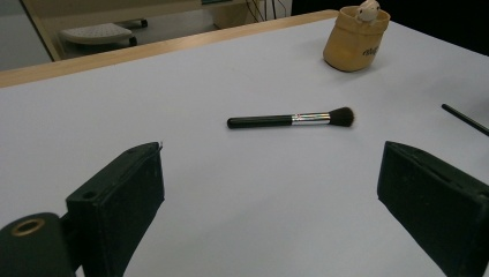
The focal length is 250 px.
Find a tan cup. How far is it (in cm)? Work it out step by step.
Location: (355, 37)
Opposite edges: (333, 29), (377, 46)
Apparent size = √((377 − 333)² + (46 − 29)²) = 47 px
Physical size ≈ 7.0 cm
Depth = focal length × physical size ÷ apparent size = 250 × 7.0 ÷ 47 = 37.2 cm
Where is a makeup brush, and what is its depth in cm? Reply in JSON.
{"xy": [340, 118], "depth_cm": 29.0}
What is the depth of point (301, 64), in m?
0.406
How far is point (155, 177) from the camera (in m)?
0.088
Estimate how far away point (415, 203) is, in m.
0.078
